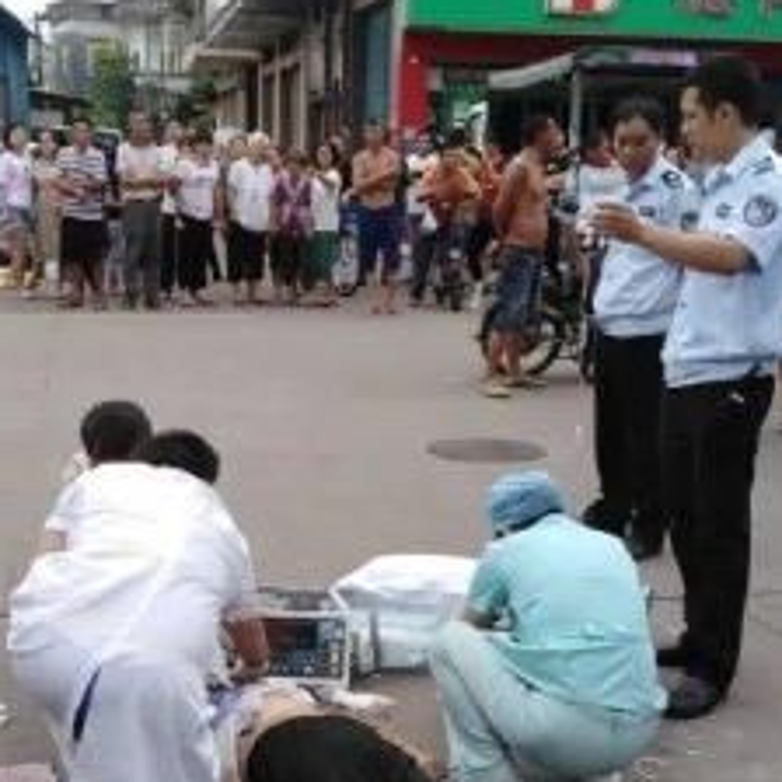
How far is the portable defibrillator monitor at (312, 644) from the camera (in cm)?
464.1
